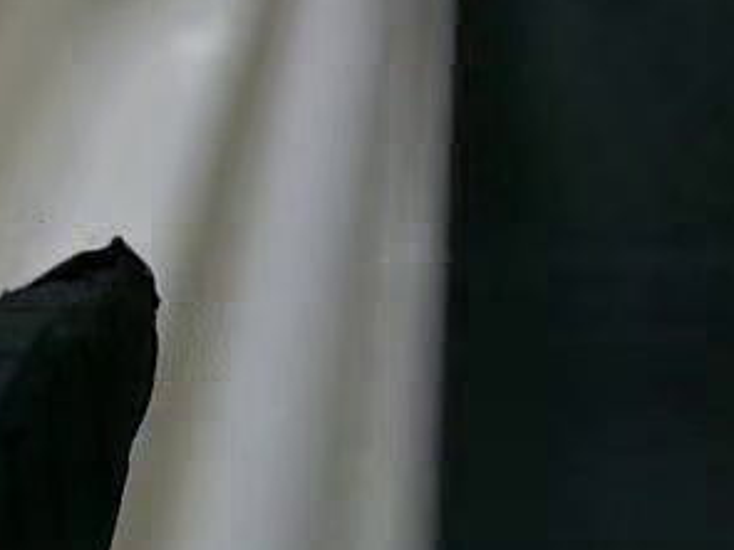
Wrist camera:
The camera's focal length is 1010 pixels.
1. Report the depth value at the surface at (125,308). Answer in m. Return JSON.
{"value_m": 0.097}
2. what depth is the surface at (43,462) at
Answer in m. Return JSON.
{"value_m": 0.078}
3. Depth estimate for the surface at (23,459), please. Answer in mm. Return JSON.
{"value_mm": 74}
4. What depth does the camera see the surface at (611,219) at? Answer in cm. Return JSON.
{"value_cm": 29.2}
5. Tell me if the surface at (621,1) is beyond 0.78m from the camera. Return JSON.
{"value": false}
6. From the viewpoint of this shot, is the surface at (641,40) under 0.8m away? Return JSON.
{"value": true}
